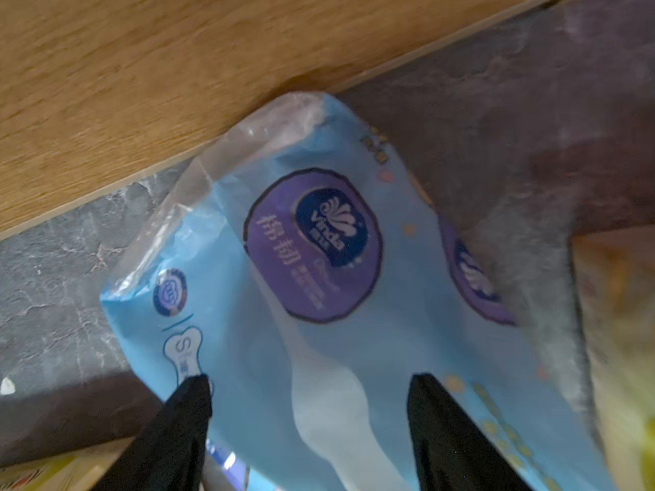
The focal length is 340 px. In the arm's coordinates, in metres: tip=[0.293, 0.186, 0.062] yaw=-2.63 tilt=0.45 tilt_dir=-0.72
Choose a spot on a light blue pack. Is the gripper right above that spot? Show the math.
Light blue pack: pixel (324, 271)
Where the gripper would land: (320, 343)
Error right in the image ≈ 0.004 m
Error up in the image ≈ 0.032 m
Image right, in the arm's axes = (cos(yaw), sin(yaw)) = (cos(-2.63), sin(-2.63)) = (-0.872, -0.490)
Image up, in the arm's axes = (-sin(yaw), cos(yaw)) = (0.490, -0.872)
Move = error right · image right + error up · image up = 0.004 · (-0.872, -0.490) + 0.032 · (0.490, -0.872) = (0.012, -0.030) m
New position = tip + move = (0.293, 0.186) + (0.012, -0.030) = (0.305, 0.156) m
Distance to move = √(0.012² + (-0.030)²) = 0.032 m
Lined up (within 0.02 m)? 0.032 ≥ 0.02, so no
